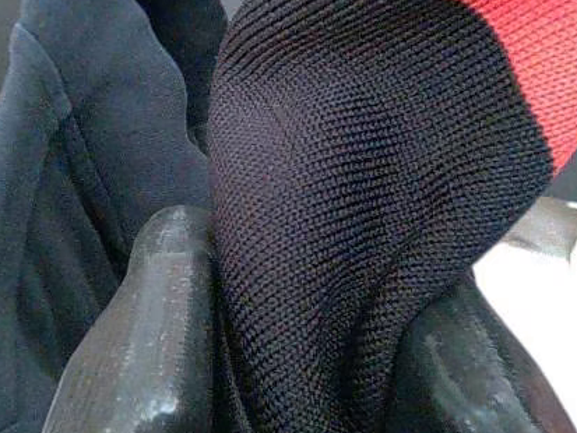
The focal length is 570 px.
A string stretched from the surface at (271, 56) to the surface at (246, 361) would measure 36mm.
The photo places the surface at (425, 349) at a depth of 62mm.
From the lens, the surface at (516, 383) is about 59mm away.
The estimated depth of the surface at (260, 365) from the camera is 63mm.
From the viewpoint of this photo, the surface at (217, 88) is 73mm away.
The distance of the surface at (516, 383) from the surface at (260, 365) is about 26mm.
Seen from the camera, the surface at (271, 56) lies at a depth of 67mm.
